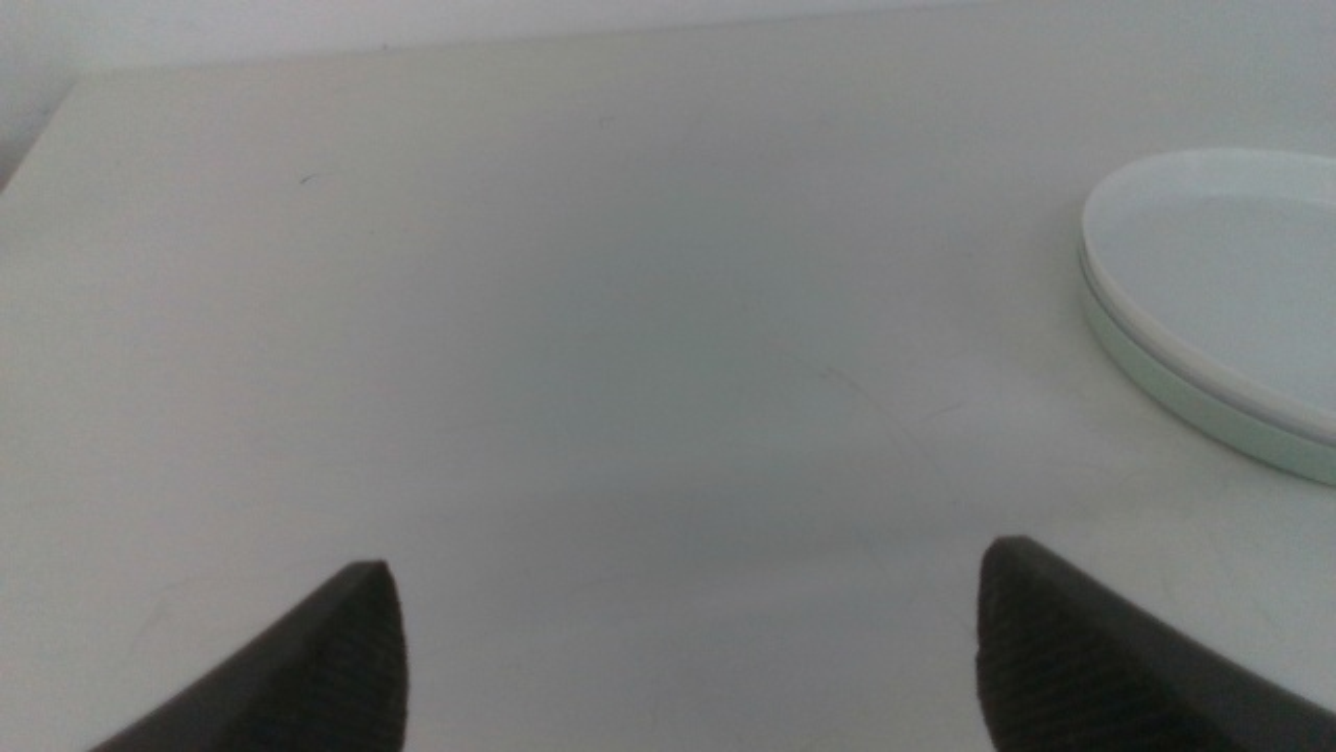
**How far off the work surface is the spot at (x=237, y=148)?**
Measured up from the work surface, the spot at (x=237, y=148) is at 0.0 centimetres.

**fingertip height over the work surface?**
The fingertips are 13.1 centimetres off the work surface.

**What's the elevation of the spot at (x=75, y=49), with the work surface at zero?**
The spot at (x=75, y=49) is 1.8 centimetres above the work surface.

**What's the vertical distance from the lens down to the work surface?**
The camera is 23.2 centimetres above the work surface.

